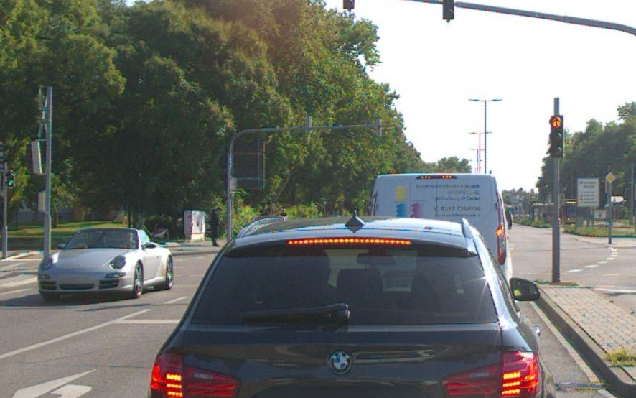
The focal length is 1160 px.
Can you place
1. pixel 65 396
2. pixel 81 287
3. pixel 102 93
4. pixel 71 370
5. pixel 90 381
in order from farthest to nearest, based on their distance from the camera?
pixel 102 93
pixel 81 287
pixel 71 370
pixel 90 381
pixel 65 396

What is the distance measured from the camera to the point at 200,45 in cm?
5883

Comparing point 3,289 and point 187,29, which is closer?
point 3,289

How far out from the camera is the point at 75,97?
6555cm

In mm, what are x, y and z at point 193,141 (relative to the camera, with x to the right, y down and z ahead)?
(-5930, -2609, 57236)

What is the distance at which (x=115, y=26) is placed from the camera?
58.8 metres

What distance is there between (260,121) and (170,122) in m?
5.37

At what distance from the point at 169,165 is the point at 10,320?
41.4 meters

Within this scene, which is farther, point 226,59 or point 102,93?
point 102,93

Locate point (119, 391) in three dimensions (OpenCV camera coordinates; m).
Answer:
(-1.68, 1.57, 10.20)

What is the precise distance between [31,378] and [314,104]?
55.9 m

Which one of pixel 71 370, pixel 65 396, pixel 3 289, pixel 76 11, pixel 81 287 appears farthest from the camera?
pixel 76 11

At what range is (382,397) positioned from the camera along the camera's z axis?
4535 mm

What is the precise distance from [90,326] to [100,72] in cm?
3838

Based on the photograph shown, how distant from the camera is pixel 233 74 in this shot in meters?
58.5

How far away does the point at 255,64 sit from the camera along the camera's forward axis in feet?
202

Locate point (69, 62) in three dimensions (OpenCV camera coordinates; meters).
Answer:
(-11.11, -5.86, 54.30)

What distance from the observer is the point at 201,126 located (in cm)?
5634

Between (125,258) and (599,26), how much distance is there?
11.9 metres

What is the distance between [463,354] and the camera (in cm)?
450

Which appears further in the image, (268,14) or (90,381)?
(268,14)

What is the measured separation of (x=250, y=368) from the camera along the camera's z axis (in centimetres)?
470

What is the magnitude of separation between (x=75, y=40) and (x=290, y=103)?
1503 centimetres
